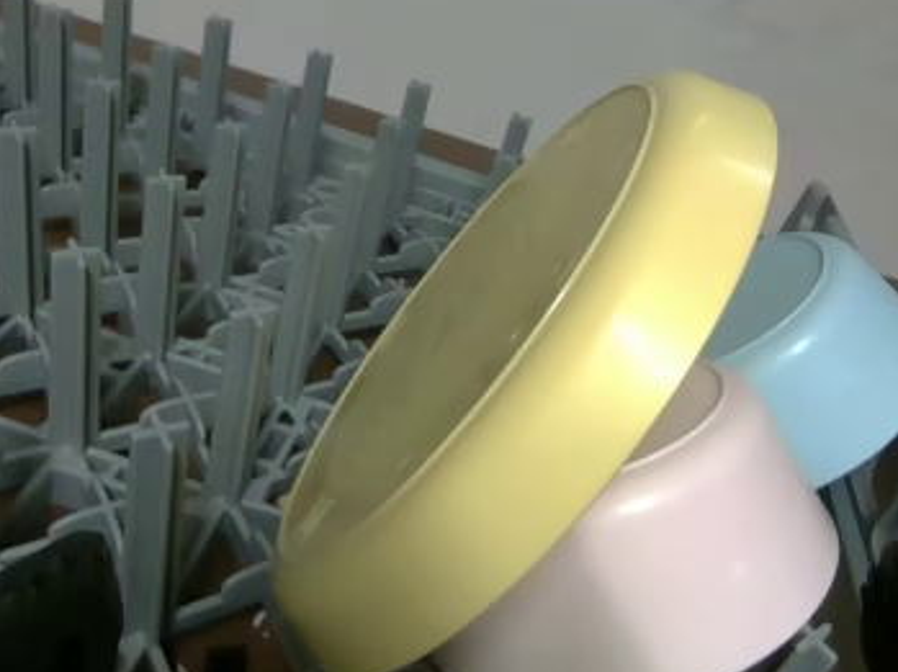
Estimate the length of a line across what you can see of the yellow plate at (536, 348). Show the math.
True span ≈ 14.9 cm
Edge pixels: (314, 655), (730, 88)
Span in the image = √((730 - 314)² + (655 - 88)²) = 703 px
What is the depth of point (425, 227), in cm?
46.4
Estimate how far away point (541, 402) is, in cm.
14.4
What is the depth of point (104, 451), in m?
0.276
